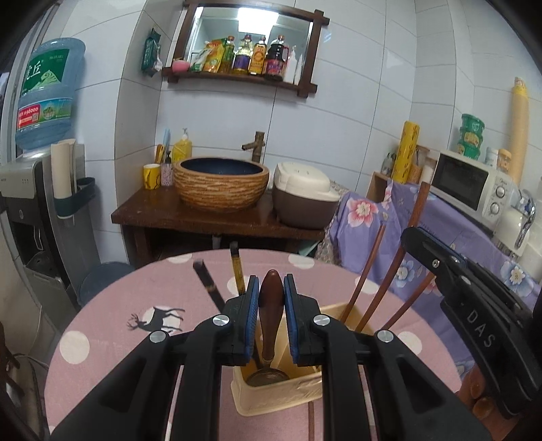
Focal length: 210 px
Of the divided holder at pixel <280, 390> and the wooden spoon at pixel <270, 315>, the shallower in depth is the wooden spoon.
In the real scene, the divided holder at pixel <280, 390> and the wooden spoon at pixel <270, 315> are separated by 8.8 centimetres, point to point.
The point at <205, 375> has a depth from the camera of 4.7 centimetres.
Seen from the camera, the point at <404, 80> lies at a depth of 88.5 centimetres.
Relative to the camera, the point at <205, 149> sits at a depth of 97.2 centimetres.
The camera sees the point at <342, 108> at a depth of 96.7 centimetres.
